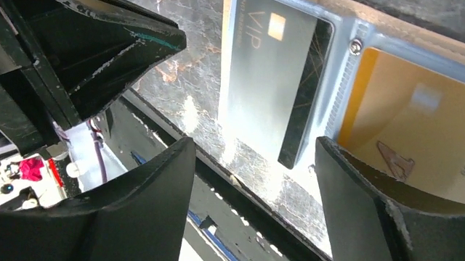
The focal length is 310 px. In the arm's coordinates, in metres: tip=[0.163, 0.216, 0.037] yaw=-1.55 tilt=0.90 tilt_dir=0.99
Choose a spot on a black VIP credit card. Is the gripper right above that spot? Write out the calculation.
Black VIP credit card: at (281, 37)
Where the gripper would land: (289, 126)
Error right in the image ≈ -0.003 m
Error up in the image ≈ 0.047 m
Image right, in the arm's axes = (cos(yaw), sin(yaw)) = (cos(-1.55), sin(-1.55)) = (0.021, -1.000)
Image up, in the arm's axes = (-sin(yaw), cos(yaw)) = (1.000, 0.021)
Move = error right * image right + error up * image up = -0.003 * (0.021, -1.000) + 0.047 * (1.000, 0.021) = (0.047, 0.004) m
Goal = tip + move = (0.163, 0.216) + (0.047, 0.004) = (0.210, 0.220) m
Distance to move = sqrt(0.047^2 + 0.004^2) = 0.047 m
Lined up (within 0.02 m)? 0.047 >= 0.02, so no
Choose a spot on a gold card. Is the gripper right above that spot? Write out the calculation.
Gold card: at (433, 130)
Where the gripper would land: (289, 126)
Error right in the image ≈ 0.066 m
Error up in the image ≈ 0.023 m
Image right, in the arm's axes = (cos(yaw), sin(yaw)) = (cos(-1.55), sin(-1.55)) = (0.021, -1.000)
Image up, in the arm's axes = (-sin(yaw), cos(yaw)) = (1.000, 0.021)
Move = error right * image right + error up * image up = 0.066 * (0.021, -1.000) + 0.023 * (1.000, 0.021) = (0.024, -0.066) m
Goal = tip + move = (0.163, 0.216) + (0.024, -0.066) = (0.187, 0.150) m
Distance to move = sqrt(0.024^2 + (-0.066)^2) = 0.070 m
Lined up (within 0.02 m)? 0.070 >= 0.02, so no
